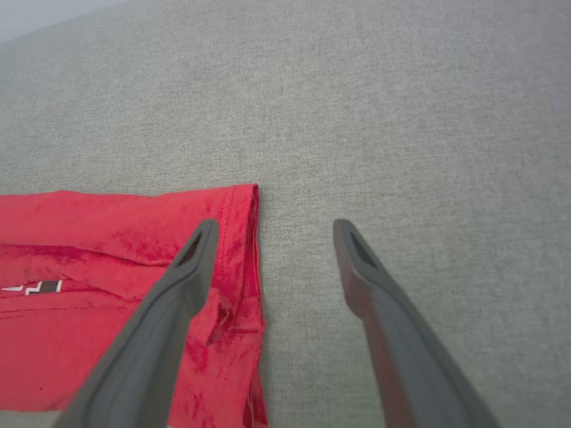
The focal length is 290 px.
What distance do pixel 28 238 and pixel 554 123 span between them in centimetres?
34.6

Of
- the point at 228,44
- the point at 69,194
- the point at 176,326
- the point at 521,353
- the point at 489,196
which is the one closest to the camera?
the point at 176,326

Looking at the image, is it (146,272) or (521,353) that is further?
(146,272)

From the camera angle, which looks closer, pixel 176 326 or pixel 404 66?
pixel 176 326

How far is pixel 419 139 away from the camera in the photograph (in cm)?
18.7

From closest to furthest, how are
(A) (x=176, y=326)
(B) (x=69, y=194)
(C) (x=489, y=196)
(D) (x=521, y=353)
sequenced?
(A) (x=176, y=326)
(D) (x=521, y=353)
(C) (x=489, y=196)
(B) (x=69, y=194)

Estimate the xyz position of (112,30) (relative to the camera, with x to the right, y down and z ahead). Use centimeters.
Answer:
(-19.8, -21.1, 31.5)

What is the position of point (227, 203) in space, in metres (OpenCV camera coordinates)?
(-0.035, -0.007, 0.172)

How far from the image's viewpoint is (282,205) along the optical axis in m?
0.183

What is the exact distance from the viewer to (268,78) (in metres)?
0.227

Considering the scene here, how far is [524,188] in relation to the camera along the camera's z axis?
6.57 inches

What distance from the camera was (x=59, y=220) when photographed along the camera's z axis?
187 millimetres

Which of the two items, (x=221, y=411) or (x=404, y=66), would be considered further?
(x=404, y=66)

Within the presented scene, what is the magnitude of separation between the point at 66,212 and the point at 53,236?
0.019 m

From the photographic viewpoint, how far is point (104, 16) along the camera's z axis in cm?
34.0

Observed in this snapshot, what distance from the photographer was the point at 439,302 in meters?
0.154

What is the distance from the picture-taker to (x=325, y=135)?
0.198 m

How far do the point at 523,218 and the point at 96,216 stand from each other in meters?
0.254

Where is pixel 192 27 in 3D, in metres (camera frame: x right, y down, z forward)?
(-0.093, -0.188, 0.282)

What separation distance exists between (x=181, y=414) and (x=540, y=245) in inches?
8.26

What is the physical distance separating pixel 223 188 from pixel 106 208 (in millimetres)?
83

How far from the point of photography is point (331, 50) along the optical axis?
0.755 feet

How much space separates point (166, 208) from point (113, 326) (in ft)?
0.254
